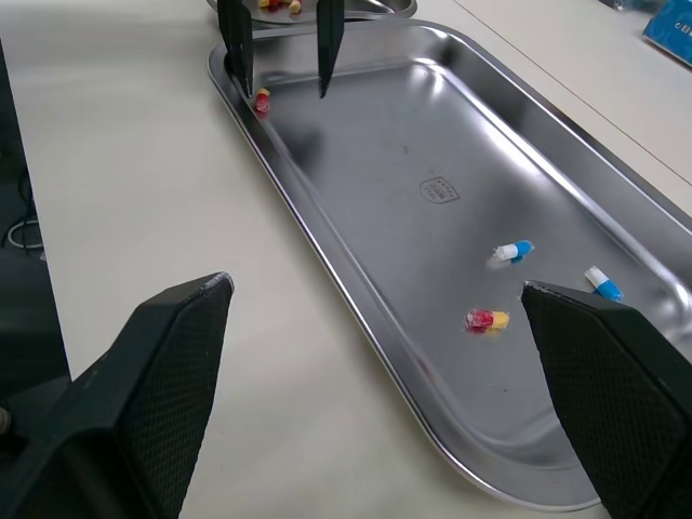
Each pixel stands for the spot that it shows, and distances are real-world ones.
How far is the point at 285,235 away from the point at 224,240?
29 millimetres

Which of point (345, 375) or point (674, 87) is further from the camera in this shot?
point (674, 87)

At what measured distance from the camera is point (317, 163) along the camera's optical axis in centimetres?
24.4

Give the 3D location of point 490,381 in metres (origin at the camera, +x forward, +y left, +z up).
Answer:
(0.179, -0.063, -0.050)

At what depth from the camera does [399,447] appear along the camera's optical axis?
0.509 ft

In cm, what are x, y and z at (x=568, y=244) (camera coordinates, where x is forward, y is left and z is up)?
(24.0, -12.9, 1.1)

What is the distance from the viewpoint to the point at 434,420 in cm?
14.3

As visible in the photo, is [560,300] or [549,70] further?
[549,70]

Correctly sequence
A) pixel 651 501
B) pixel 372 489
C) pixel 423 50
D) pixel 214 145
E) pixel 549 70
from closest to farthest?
pixel 651 501 < pixel 372 489 < pixel 214 145 < pixel 423 50 < pixel 549 70

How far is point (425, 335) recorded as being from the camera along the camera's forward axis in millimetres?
186

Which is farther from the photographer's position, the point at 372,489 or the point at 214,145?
the point at 214,145

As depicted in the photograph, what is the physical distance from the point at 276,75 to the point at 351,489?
259 millimetres

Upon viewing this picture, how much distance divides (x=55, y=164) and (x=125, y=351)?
7.77 inches

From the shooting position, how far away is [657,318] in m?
0.217

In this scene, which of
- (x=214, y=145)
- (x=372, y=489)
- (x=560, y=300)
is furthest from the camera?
(x=214, y=145)

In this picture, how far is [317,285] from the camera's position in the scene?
0.632ft

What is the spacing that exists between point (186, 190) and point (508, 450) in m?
0.188

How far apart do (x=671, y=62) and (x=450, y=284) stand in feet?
1.429

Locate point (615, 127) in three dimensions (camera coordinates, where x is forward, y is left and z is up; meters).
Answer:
(0.333, -0.220, 0.110)

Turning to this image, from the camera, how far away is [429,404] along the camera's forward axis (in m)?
0.146

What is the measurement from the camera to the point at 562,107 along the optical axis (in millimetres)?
335

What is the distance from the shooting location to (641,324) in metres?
0.070
